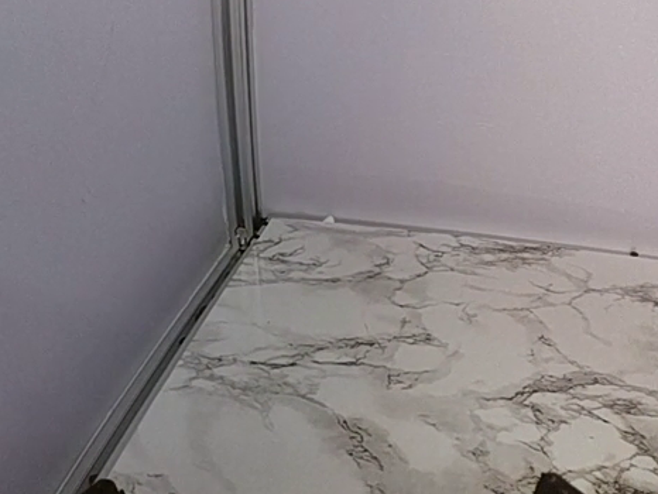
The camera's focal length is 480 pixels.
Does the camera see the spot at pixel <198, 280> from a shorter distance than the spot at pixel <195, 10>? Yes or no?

No

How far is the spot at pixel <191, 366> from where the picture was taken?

0.300 meters

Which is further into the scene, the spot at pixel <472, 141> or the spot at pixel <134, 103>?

The spot at pixel <472, 141>

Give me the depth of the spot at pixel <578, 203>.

0.454 meters

